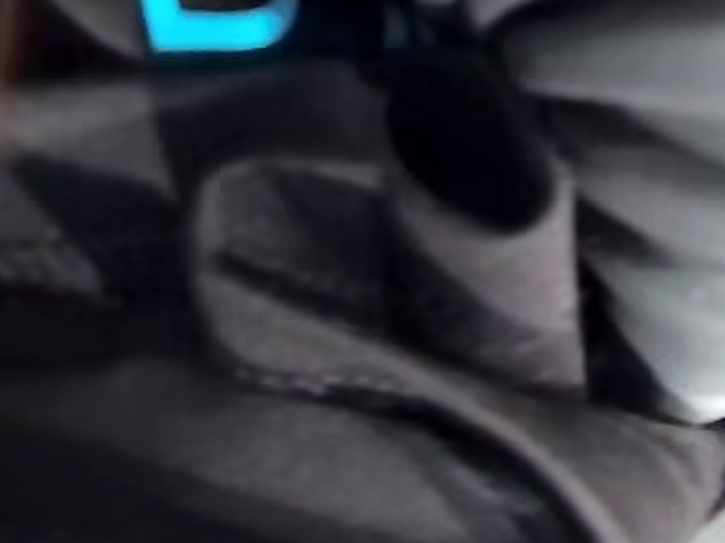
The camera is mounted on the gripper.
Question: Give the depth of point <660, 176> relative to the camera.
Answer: Approximately 62 millimeters.

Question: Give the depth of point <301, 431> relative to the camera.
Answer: Approximately 63 millimeters.

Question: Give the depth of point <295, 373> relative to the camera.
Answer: Approximately 68 millimeters.

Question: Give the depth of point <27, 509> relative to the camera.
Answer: Approximately 53 millimeters.

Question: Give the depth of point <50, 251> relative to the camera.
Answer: Approximately 78 millimeters.

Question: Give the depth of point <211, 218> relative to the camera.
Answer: Approximately 69 millimeters.

